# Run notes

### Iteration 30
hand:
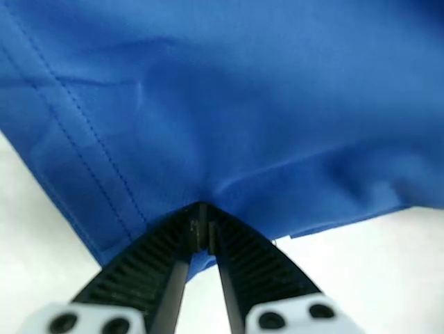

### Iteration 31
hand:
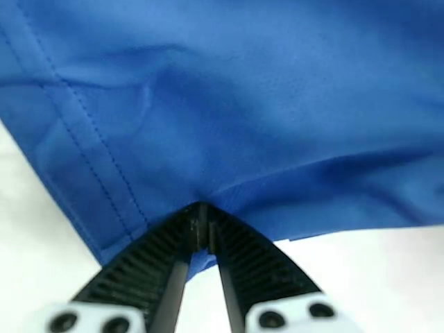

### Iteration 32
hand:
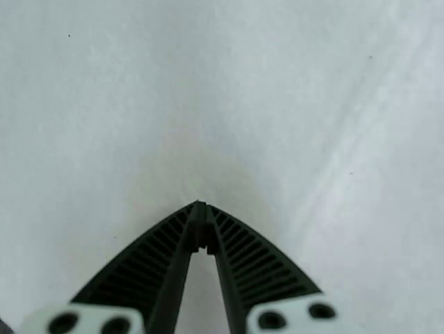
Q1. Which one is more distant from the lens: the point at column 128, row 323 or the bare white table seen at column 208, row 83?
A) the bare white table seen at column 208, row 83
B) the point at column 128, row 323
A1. A

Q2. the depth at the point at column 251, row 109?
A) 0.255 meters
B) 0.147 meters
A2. B

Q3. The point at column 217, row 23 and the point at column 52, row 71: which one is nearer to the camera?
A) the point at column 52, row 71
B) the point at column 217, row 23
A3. B

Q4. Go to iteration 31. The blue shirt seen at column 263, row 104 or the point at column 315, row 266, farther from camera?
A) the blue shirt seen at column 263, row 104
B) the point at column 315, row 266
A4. B

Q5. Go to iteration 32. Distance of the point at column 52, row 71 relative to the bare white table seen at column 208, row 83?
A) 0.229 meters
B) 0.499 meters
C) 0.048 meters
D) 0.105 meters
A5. D

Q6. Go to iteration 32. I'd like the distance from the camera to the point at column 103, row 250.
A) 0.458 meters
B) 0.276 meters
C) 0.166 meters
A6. C

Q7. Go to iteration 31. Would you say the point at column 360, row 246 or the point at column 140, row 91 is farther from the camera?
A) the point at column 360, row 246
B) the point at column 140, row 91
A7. A

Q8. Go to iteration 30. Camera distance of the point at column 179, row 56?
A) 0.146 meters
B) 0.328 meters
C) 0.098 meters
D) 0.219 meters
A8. C

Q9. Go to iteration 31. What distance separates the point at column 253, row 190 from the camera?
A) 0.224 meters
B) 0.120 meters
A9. B

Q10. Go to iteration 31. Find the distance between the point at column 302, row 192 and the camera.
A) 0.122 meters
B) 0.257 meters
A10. A

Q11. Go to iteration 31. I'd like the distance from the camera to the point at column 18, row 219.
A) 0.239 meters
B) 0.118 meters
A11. B

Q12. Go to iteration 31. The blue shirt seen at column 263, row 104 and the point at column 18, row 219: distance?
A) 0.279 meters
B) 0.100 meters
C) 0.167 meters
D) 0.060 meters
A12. B

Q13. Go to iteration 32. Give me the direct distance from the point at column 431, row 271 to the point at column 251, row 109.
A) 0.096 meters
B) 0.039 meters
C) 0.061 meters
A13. A

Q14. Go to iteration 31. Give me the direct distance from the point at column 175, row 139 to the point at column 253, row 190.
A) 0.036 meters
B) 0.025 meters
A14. A

